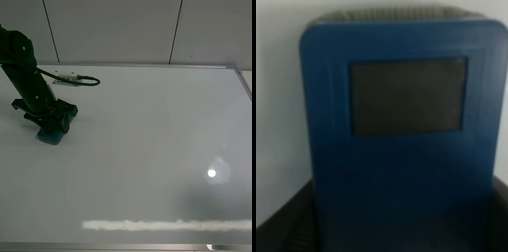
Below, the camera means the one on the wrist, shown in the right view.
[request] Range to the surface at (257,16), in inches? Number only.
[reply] 4.8
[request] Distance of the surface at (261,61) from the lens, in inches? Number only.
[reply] 5.0
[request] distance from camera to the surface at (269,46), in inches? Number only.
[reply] 5.0
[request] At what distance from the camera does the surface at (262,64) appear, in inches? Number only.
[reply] 5.0
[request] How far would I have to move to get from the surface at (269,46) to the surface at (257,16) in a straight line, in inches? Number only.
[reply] 0.5
